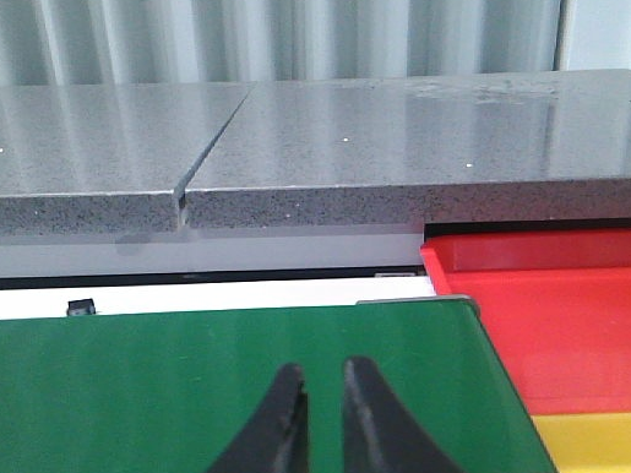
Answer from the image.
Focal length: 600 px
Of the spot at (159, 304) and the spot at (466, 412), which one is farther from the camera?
the spot at (159, 304)
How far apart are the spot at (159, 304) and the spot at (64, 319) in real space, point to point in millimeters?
145 millimeters
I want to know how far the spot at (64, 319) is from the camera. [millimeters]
378 millimeters
